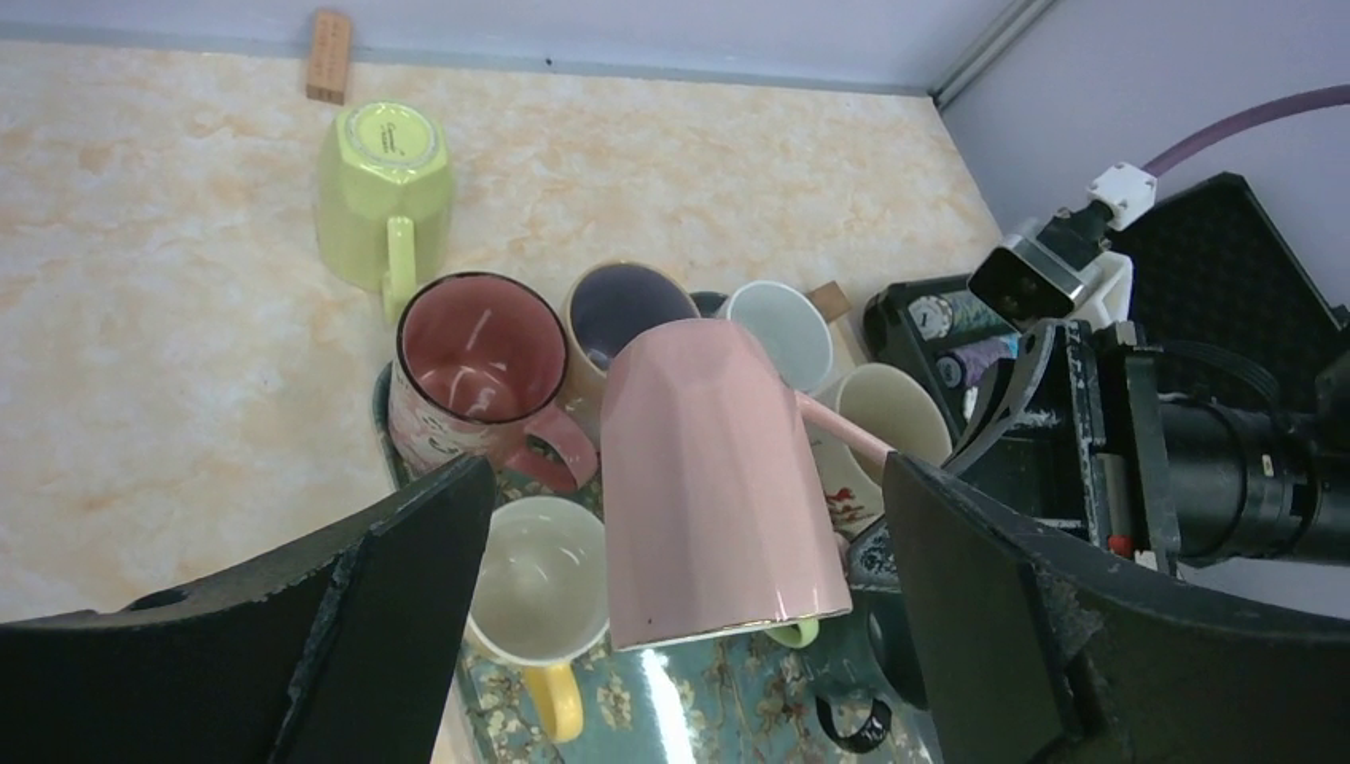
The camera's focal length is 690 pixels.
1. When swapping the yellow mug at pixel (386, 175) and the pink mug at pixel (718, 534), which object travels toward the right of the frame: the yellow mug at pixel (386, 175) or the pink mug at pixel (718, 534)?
the yellow mug
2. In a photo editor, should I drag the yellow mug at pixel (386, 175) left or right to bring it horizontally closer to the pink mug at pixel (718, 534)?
right
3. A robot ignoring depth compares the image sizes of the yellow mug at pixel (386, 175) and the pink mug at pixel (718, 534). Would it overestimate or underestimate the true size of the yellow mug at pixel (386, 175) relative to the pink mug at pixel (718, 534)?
underestimate
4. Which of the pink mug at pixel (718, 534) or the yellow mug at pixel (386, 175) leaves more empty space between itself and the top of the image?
the pink mug
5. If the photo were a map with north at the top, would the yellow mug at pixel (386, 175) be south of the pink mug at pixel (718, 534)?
no
